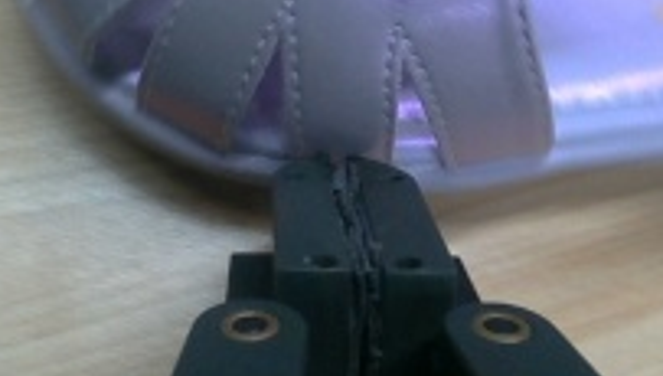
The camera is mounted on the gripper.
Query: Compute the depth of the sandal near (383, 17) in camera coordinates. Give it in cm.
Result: 10.7 centimeters or so.
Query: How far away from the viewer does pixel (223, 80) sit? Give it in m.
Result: 0.107 meters from the camera.
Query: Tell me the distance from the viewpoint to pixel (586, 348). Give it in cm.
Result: I'd say 12.6 centimeters.
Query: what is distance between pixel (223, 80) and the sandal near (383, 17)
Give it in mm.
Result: Roughly 25 millimeters in a straight line.
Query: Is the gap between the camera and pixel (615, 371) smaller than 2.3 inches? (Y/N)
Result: N.
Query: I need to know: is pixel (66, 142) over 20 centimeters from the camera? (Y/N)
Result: N.
